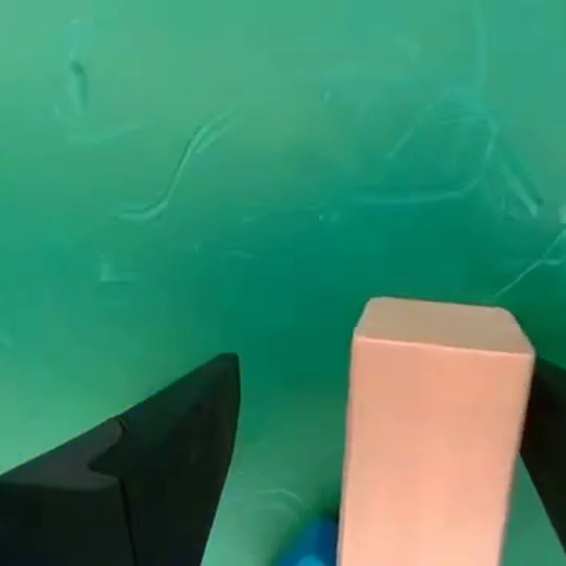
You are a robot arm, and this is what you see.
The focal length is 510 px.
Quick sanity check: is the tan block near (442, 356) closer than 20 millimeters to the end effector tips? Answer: No
